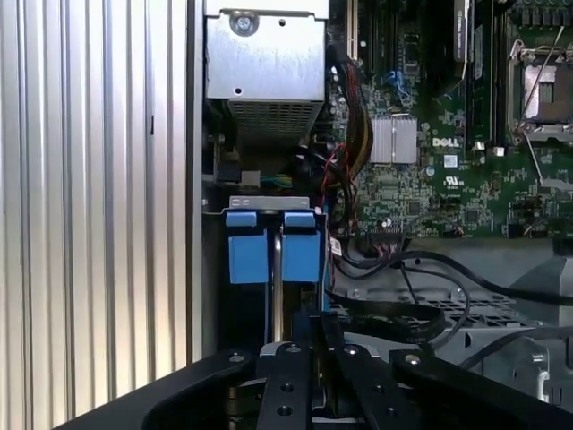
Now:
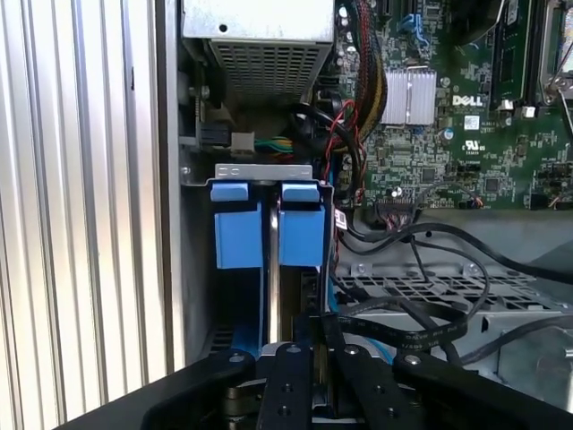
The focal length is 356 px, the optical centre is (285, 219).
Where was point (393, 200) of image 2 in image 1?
[383, 230]
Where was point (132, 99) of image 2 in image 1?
[151, 142]
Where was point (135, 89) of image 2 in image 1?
[154, 133]
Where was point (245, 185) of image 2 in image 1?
[254, 214]
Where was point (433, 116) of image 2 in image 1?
[416, 156]
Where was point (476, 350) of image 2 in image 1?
[461, 363]
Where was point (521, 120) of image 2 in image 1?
[494, 158]
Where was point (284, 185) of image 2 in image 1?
[286, 214]
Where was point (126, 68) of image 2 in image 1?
[147, 117]
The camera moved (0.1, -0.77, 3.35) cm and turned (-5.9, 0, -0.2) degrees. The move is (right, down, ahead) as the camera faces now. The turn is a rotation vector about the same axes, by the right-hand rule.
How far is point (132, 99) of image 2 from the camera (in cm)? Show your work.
Match in image 1: (151, 142)
Lens distortion: small
With the camera's turn undone = (151, 142) rotated by (5.9, 0, 0.2) degrees = (148, 102)
Disparity in x = 148 - 132 = 16 px
Pixels from centre = 148 - 285 = -137 px
Depth = (focal length * move right - pixels from centre * move ahead) / disparity = (356 * 0.1 - (-137) * 3.35) / 16 = (35.6 - (-458.95)) / 16 = 494.55 / 16 = 30.9 cm
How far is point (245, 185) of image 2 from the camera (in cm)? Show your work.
Match in image 1: (254, 214)
Lens distortion: small
With the camera's turn undone = (254, 214) rotated by (5.9, 0, 0.2) degrees = (254, 177)
Disparity in x = 254 - 245 = 9 px, too small to triangulate
Depth ~ 15.9 cm
